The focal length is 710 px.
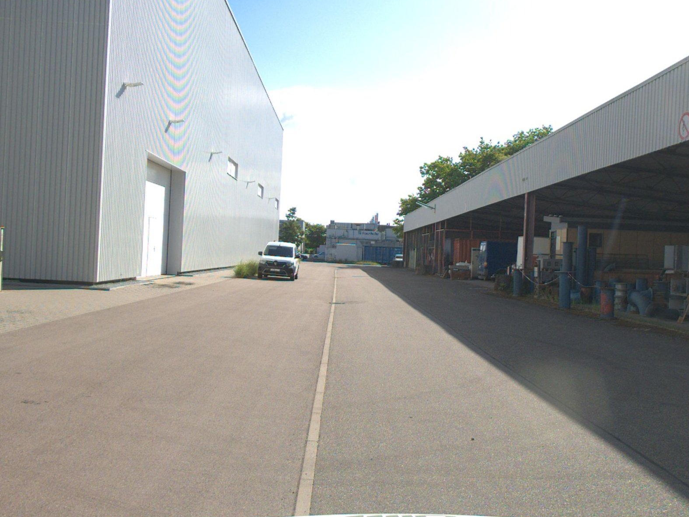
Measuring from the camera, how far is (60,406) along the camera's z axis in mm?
6445

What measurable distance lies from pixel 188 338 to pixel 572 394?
620cm

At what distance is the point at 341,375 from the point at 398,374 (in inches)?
28.3

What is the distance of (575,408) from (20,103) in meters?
18.5

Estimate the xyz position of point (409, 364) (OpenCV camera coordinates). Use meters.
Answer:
(0.90, 1.41, 9.80)

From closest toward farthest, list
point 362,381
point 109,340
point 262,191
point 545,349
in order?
point 362,381, point 109,340, point 545,349, point 262,191

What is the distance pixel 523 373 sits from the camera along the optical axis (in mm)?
9215

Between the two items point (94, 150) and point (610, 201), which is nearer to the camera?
point (94, 150)

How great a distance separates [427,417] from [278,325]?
8009 mm

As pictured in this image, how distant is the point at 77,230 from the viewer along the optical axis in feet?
67.4

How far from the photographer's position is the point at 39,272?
67.5ft

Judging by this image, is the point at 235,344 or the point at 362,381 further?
the point at 235,344

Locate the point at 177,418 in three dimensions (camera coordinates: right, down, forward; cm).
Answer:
(-146, 133, 625)

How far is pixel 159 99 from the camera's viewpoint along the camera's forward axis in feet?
86.5

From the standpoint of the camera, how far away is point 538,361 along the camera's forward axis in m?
10.3

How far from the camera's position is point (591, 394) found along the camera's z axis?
307 inches

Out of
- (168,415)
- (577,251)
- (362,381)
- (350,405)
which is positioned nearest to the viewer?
(168,415)

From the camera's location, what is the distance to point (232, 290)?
80.4 feet

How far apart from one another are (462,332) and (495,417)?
756 cm

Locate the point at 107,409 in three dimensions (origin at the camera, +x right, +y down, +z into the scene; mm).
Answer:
(-2127, 1290, 6410)

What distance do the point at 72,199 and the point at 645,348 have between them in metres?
15.9

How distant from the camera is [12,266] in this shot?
2052 centimetres

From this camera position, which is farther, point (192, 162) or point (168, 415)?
point (192, 162)
